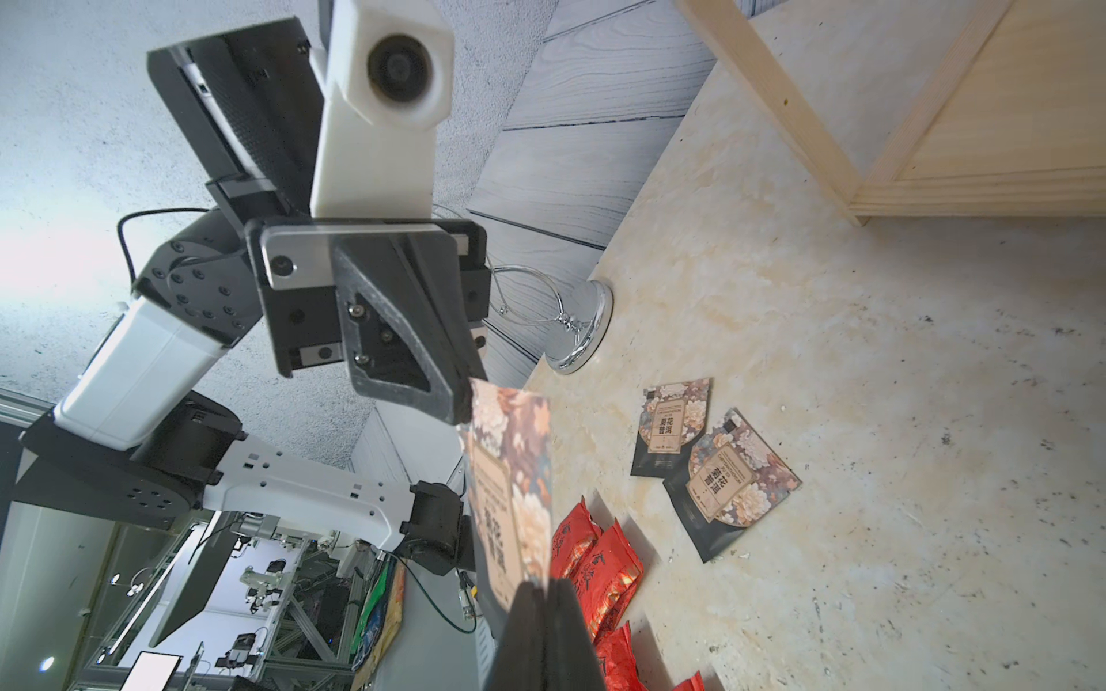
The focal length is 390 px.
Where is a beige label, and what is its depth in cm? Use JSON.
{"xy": [723, 476], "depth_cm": 30.0}
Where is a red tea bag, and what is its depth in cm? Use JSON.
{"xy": [578, 534], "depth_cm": 38.5}
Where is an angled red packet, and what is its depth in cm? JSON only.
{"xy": [612, 649], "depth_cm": 30.2}
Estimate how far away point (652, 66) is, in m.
0.61
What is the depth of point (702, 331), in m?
0.38
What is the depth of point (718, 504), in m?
0.30
